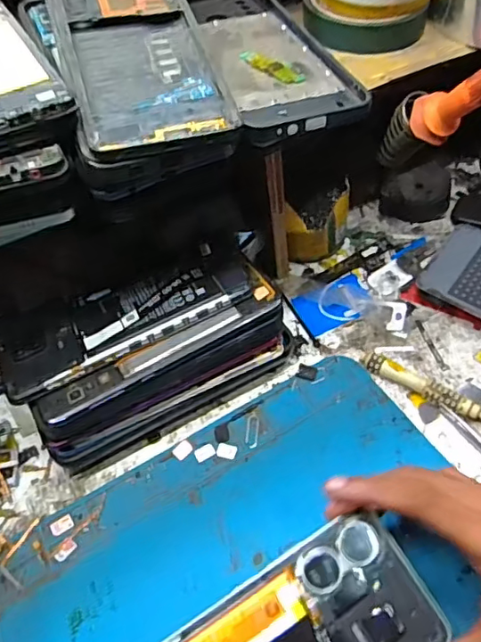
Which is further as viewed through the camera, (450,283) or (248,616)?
(450,283)

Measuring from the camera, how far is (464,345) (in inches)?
15.61

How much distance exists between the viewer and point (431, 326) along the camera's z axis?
0.411m

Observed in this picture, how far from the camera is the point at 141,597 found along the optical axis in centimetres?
32.0

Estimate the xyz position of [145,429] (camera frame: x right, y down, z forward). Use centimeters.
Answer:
(-6.1, 7.1, 36.9)

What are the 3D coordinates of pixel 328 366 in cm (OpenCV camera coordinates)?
(6.4, 3.3, 39.8)

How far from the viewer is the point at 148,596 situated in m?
0.320

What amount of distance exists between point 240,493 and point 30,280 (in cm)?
20.4

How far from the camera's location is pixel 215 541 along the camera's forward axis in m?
0.332

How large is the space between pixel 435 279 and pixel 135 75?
254mm

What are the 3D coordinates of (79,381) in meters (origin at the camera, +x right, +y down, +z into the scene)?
(-0.092, 0.035, 0.330)

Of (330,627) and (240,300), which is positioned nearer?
(330,627)

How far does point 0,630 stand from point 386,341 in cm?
30.0

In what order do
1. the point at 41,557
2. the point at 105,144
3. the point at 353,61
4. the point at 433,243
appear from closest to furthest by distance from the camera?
the point at 105,144
the point at 41,557
the point at 353,61
the point at 433,243

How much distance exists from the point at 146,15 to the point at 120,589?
1.078ft

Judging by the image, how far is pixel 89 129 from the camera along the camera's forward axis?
262 millimetres

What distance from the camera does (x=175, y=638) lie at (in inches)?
10.57

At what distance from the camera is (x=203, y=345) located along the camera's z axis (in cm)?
33.9

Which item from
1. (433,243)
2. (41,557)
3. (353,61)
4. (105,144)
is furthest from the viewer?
(433,243)

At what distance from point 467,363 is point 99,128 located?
0.943ft

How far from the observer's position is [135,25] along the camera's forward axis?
12.67 inches

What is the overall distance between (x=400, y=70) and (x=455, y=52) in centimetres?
5.0

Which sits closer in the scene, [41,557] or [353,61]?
[41,557]
